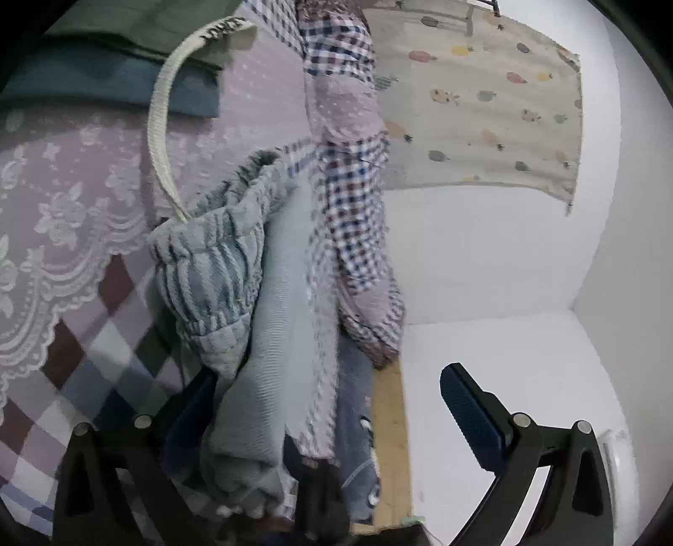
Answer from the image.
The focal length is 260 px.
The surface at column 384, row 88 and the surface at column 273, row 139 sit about 1126 millimeters from each other.
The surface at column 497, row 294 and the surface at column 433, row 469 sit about 1384 millimeters from each other.
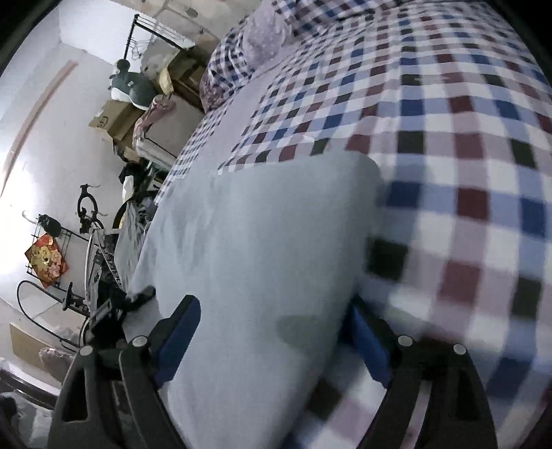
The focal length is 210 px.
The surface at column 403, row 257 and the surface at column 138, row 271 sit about 382 millimeters from each other.
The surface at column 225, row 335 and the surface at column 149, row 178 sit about 1727 millimeters from each other.
